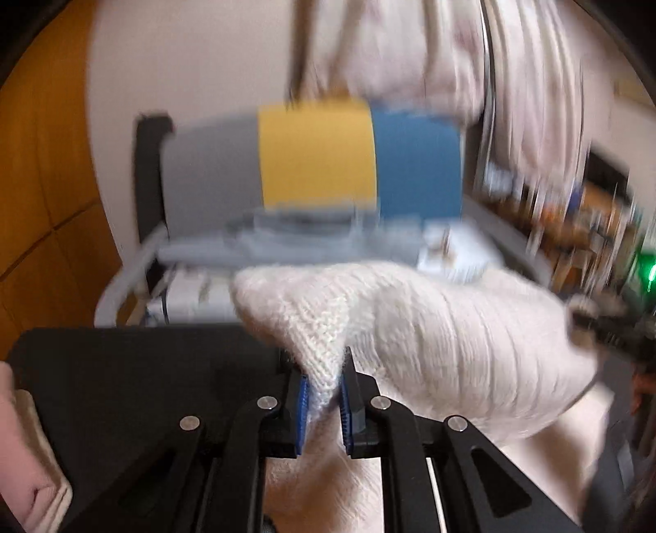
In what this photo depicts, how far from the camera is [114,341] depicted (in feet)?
1.162

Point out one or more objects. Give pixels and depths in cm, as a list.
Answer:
- cream knit sweater (410, 328): 12.8 cm

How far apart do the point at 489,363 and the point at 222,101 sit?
3.873 ft

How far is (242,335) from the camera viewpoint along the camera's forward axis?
15.05 inches

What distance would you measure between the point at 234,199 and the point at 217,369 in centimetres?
63.3

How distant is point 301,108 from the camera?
730 millimetres

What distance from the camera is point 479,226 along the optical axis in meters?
0.797

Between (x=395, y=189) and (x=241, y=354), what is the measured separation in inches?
29.30

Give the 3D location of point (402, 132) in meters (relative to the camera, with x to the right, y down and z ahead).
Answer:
(0.284, -0.552, 0.752)

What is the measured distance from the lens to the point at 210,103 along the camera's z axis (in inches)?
30.62

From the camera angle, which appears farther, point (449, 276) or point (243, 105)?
point (243, 105)

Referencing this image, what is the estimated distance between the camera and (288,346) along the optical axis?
0.102m

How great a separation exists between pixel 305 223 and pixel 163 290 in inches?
18.40

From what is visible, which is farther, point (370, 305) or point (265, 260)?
point (265, 260)

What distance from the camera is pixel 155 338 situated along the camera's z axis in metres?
0.370

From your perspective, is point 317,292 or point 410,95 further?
point 410,95

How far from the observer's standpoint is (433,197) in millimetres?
846

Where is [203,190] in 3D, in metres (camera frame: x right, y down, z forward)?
(-0.417, -0.333, 0.764)
